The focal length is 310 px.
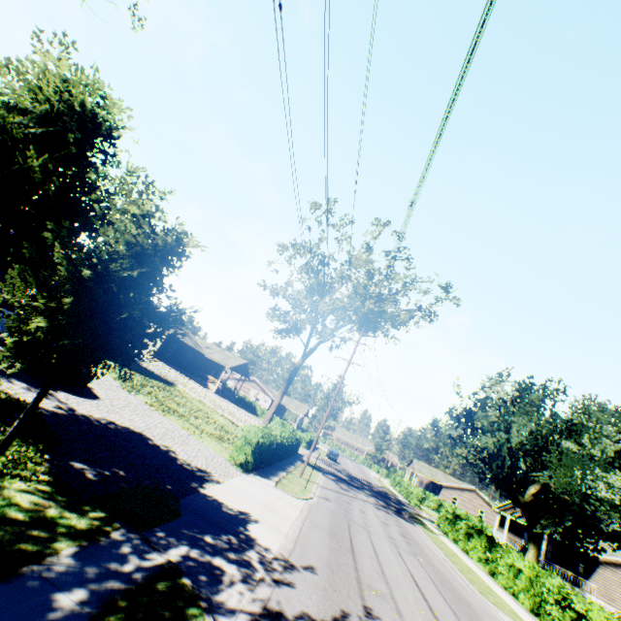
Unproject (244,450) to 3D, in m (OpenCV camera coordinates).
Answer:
(-3.39, 7.14, 15.82)

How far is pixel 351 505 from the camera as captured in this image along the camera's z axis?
70.5ft

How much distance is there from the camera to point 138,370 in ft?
85.3

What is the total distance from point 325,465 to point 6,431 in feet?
117

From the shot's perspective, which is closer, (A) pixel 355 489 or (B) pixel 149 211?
(B) pixel 149 211

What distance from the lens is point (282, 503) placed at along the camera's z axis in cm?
1384

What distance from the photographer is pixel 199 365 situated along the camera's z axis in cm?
4884

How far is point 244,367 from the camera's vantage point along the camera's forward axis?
173ft

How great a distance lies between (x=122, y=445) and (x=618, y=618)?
21.4 metres

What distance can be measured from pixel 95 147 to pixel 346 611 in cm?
1429

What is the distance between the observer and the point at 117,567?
209 inches

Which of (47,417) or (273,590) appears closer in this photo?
(273,590)

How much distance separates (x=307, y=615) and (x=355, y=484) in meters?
30.0

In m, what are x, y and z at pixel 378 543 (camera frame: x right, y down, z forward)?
(3.34, 11.40, 15.16)

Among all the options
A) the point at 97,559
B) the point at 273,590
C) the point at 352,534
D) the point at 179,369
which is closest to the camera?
the point at 97,559

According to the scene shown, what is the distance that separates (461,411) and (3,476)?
93.2 ft

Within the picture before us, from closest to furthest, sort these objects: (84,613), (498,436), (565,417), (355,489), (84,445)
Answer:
(84,613) → (84,445) → (498,436) → (565,417) → (355,489)

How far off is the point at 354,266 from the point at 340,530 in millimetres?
17653

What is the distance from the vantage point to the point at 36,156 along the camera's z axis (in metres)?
6.68

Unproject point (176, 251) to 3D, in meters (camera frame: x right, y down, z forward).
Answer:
(-3.45, -1.51, 7.96)

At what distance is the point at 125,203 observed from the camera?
7586mm

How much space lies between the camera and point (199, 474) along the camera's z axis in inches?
472

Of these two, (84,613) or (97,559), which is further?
(97,559)
